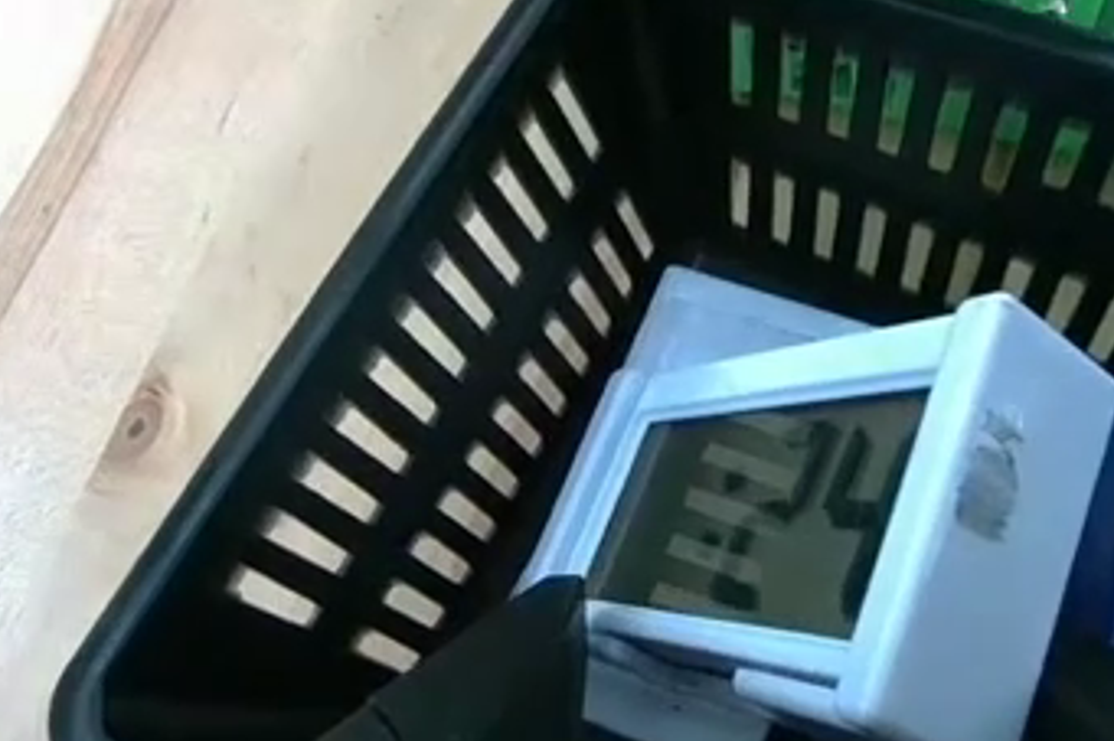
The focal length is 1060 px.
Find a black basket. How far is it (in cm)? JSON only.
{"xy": [739, 109], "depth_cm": 14.1}
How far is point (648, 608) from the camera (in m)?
0.108
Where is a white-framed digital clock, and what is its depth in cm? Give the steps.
Location: (821, 520)
Opposite edges: (758, 707), (874, 329)
Size in pixels = sqrt((874 - 758)**2 + (707 - 329)**2) = 395 px
Actual size ~ 3.5 cm
Depth = focal length * actual size / size in pixels = 1060 * 3.5 / 395 = 9.4 cm
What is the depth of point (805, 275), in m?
0.160
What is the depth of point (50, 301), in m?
0.185
